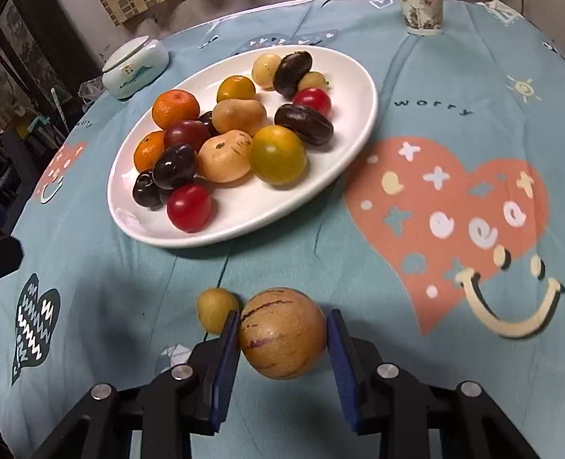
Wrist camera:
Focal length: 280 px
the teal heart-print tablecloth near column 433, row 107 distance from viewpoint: 0.205 metres
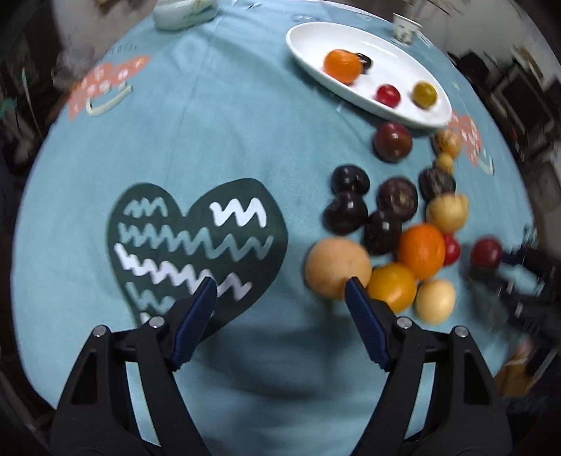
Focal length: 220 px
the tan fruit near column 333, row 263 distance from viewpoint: 0.125 metres
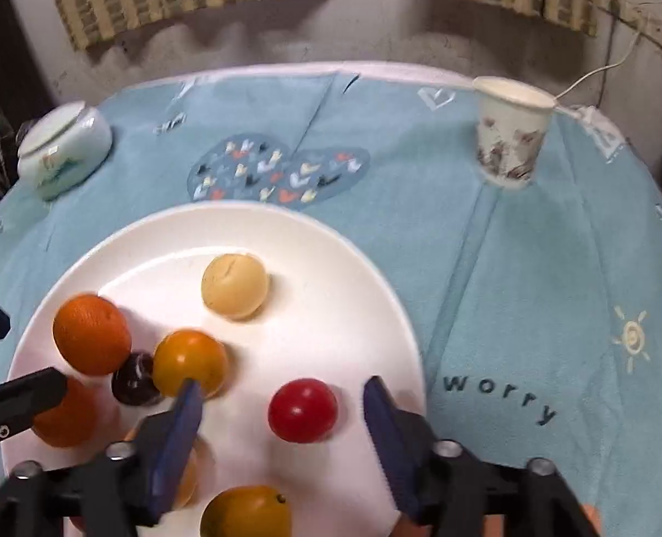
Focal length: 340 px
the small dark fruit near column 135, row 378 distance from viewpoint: 0.149 metres
